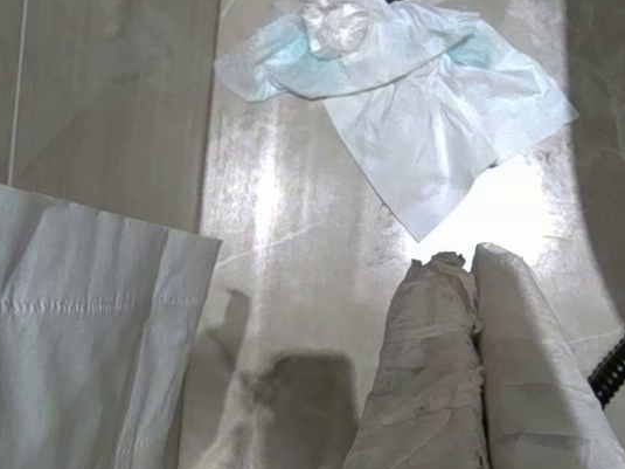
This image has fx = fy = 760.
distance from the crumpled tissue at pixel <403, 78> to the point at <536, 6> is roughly 4.7 inches
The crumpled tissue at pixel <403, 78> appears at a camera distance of 23.1 inches.
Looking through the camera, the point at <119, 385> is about 8.9 inches away.
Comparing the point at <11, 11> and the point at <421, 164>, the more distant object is the point at <421, 164>.
